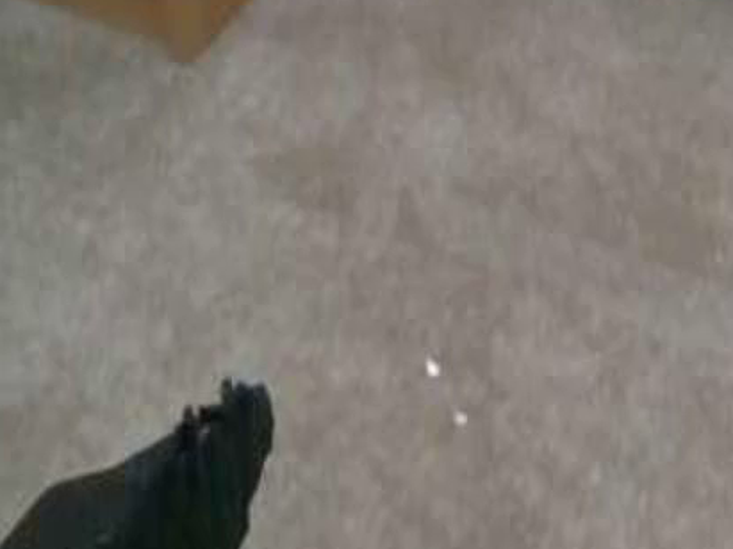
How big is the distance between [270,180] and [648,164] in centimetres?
26.9

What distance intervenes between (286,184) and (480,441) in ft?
0.694

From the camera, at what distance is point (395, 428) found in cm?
48.2

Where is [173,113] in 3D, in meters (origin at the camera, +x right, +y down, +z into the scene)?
(-0.128, -0.082, 0.665)

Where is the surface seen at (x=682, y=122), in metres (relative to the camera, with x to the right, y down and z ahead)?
(0.247, -0.092, 0.664)

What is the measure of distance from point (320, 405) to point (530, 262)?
0.528 ft

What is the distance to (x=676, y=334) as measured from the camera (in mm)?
522

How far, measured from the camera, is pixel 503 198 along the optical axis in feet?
1.992

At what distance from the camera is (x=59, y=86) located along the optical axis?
2.241ft

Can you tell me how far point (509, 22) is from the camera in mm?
751

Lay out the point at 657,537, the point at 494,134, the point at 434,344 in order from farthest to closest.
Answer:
the point at 494,134 → the point at 434,344 → the point at 657,537

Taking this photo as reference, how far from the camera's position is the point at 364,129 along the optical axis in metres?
0.655

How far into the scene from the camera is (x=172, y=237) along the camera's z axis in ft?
1.910

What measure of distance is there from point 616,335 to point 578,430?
0.068 meters

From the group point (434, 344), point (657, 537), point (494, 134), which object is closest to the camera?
point (657, 537)

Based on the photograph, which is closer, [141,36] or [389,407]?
[389,407]

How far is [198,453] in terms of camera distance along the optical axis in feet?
0.361

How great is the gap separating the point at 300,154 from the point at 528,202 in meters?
0.160

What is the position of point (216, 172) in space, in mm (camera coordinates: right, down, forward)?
(-94, -49, 623)

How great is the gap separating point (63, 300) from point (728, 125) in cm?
48.1

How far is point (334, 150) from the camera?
637 mm

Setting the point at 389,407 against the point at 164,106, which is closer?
the point at 389,407

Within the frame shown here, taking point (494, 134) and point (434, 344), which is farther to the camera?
point (494, 134)
